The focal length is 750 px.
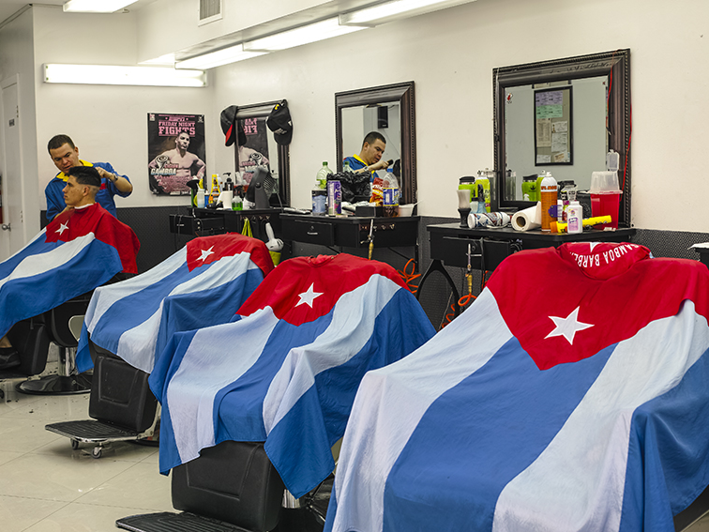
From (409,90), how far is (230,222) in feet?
5.77

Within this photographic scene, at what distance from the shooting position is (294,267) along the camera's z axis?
10.3 ft

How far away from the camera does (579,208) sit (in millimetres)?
3140

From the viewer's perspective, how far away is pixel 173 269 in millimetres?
4006

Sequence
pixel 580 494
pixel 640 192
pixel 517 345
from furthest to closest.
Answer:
pixel 640 192
pixel 517 345
pixel 580 494

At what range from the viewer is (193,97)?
6.49 meters

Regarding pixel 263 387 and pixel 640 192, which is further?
pixel 640 192

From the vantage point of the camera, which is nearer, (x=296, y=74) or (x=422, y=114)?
(x=422, y=114)

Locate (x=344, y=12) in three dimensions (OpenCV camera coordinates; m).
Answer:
(-0.05, -1.40, 4.13)

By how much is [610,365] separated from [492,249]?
55.6 inches

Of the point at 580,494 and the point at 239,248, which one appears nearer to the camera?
the point at 580,494

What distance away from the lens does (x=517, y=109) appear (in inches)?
150

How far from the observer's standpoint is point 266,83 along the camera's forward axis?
5.68 m

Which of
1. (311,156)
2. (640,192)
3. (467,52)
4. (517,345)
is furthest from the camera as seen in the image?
(311,156)

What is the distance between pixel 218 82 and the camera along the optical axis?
21.1 feet

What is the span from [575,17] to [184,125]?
12.8 feet

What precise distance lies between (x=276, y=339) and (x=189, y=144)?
3.97m

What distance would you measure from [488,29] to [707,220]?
1544 millimetres

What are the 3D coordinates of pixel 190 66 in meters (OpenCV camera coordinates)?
(-1.28, -1.56, 5.80)

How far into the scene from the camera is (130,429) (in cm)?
343

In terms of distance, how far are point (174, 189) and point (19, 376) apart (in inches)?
96.3

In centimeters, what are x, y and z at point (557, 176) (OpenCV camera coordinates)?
(98, -43, 362)

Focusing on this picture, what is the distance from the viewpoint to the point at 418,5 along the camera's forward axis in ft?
12.4
